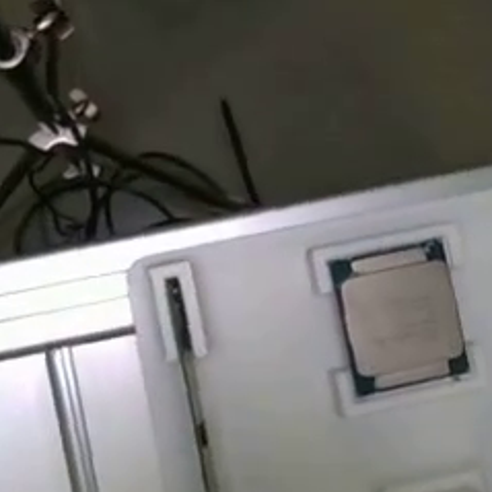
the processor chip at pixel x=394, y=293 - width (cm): 4
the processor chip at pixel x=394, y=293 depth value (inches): 12
